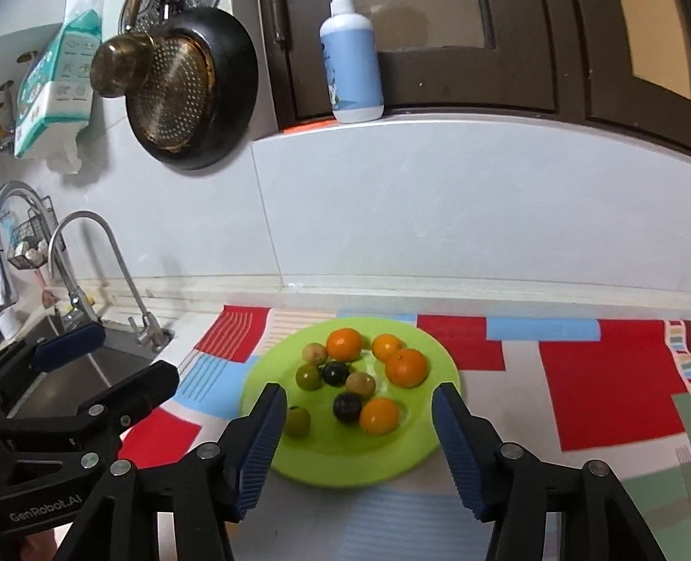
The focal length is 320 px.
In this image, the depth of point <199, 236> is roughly 44.0 centimeters.
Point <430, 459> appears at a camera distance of 22.8 centimeters.
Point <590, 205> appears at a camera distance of 26.7 centimeters.
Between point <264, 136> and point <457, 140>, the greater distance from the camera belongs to point <264, 136>.
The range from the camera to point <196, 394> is 32.9 centimeters.
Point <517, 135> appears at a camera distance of 26.2 centimeters.
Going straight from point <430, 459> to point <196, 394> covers 26.9 centimeters.
